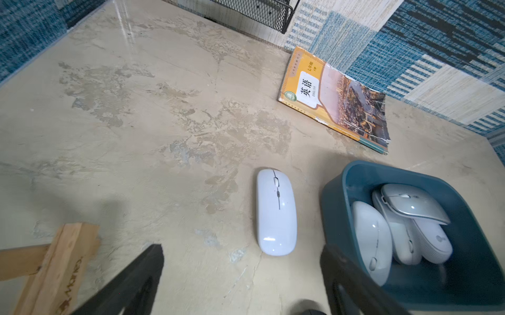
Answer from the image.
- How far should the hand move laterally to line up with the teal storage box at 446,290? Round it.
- right 31cm
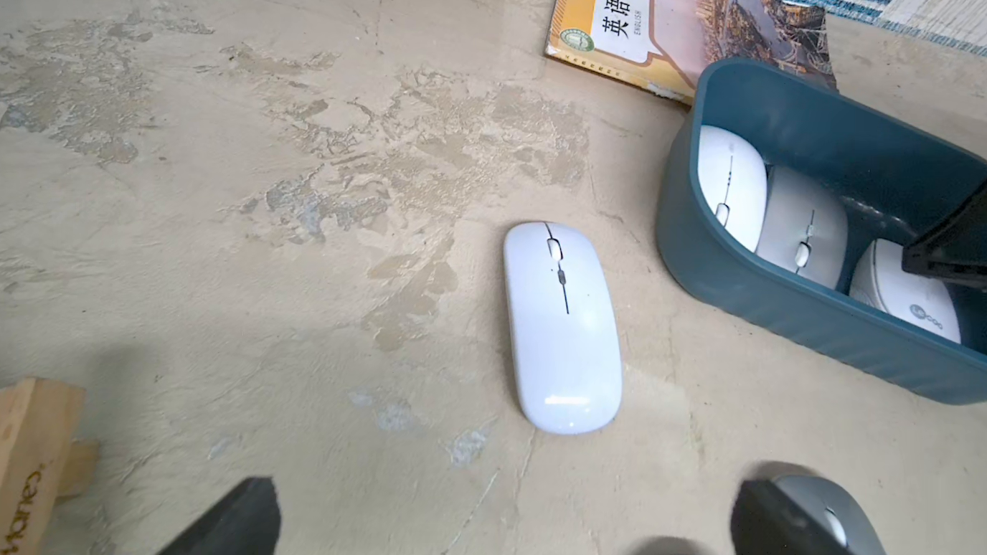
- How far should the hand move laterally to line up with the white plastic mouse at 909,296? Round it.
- right 23cm
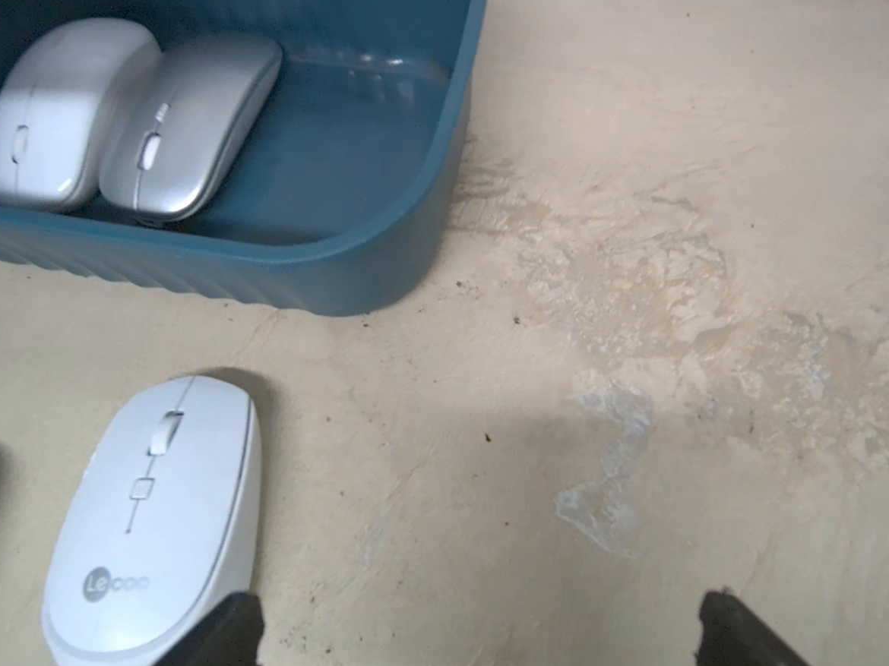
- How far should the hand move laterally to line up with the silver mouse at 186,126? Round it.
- left 14cm
